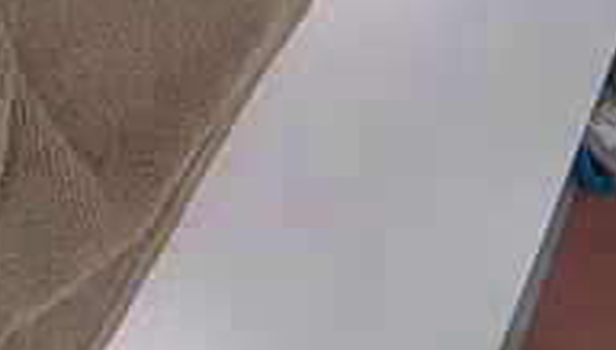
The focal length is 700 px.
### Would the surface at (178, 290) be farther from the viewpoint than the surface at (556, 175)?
no

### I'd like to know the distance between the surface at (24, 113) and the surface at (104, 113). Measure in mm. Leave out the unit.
34

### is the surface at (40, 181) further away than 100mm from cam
yes

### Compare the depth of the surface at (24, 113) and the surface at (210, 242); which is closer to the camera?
surface at (24, 113)

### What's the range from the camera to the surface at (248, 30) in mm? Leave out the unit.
282

